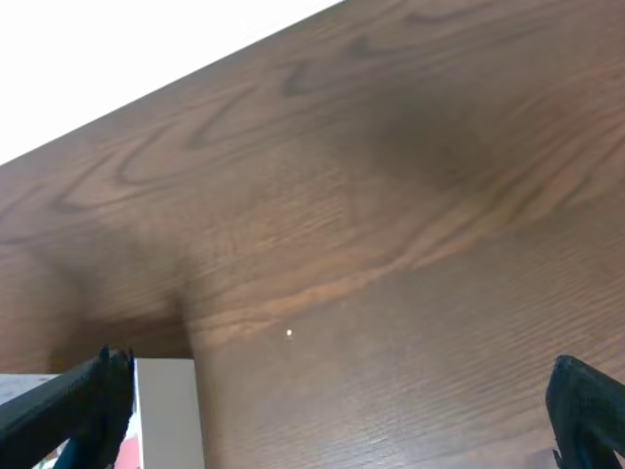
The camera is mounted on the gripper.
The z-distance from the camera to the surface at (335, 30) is 0.517 m.
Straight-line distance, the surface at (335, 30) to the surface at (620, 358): 0.460 m.
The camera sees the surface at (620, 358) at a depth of 0.334 m.
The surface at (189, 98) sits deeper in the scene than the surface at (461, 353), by 0.179 m.
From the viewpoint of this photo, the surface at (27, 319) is 0.519 m away.
